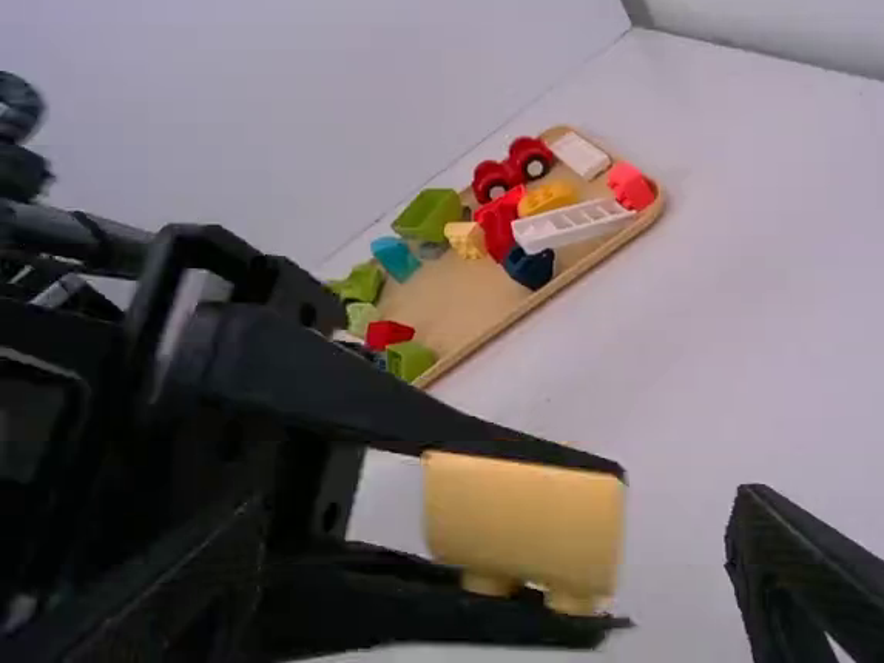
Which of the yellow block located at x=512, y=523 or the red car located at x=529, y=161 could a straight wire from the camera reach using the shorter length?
the yellow block
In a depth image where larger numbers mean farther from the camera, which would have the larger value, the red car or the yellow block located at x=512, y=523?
the red car
